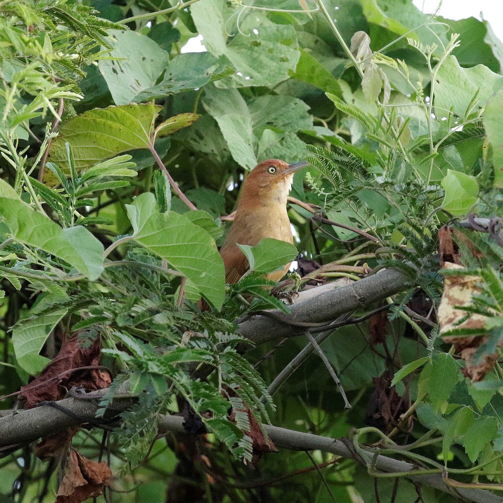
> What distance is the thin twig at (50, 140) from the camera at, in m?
0.847 metres
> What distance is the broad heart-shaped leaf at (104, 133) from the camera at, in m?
0.870 metres
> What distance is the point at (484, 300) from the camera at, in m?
0.556 metres
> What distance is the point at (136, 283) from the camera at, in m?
0.693 metres
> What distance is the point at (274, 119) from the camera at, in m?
1.034 metres
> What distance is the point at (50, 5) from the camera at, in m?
0.683 metres
